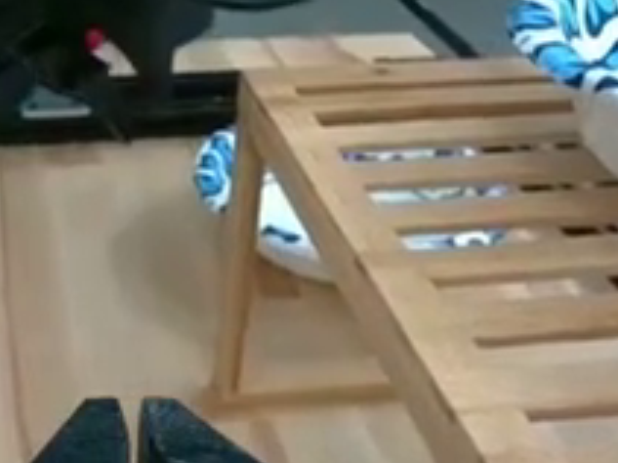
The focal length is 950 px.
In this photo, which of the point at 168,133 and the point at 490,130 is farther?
the point at 168,133

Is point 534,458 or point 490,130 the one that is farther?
point 490,130

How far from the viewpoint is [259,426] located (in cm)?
46.2

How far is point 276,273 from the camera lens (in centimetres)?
57.5

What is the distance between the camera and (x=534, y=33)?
0.333 metres

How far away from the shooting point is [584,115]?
329 millimetres

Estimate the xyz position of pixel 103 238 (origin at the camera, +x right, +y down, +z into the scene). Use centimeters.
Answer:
(-12.7, 0.4, 58.4)

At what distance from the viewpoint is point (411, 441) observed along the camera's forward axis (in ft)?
1.533

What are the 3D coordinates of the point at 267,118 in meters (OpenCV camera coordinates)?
(-0.017, -0.042, 0.365)

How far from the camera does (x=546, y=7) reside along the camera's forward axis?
0.357 meters

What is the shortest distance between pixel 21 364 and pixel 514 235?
0.871ft

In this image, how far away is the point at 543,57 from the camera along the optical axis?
31.6 cm

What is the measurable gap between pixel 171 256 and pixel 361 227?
29.4cm

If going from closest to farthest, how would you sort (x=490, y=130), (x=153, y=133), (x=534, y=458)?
(x=534, y=458) < (x=490, y=130) < (x=153, y=133)

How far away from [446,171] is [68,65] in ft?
0.807

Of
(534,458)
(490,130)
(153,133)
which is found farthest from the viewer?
(153,133)

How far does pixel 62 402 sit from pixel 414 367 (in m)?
0.252

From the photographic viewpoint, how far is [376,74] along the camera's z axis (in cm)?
40.7

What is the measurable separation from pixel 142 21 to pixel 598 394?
291mm

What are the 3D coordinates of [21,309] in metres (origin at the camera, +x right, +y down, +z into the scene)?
(-0.158, 0.042, 0.511)

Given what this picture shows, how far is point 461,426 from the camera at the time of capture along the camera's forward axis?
230 millimetres

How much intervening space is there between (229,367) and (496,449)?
0.814ft
